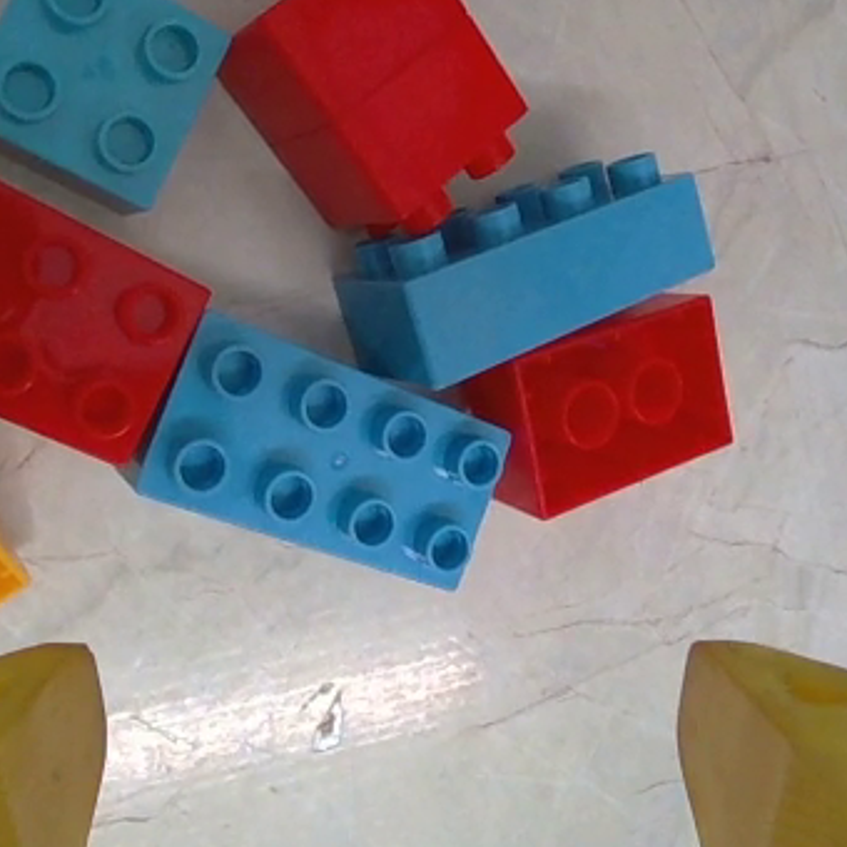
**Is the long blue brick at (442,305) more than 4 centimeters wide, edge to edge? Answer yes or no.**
no

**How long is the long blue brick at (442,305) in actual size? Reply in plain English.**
6.9 centimeters or so.

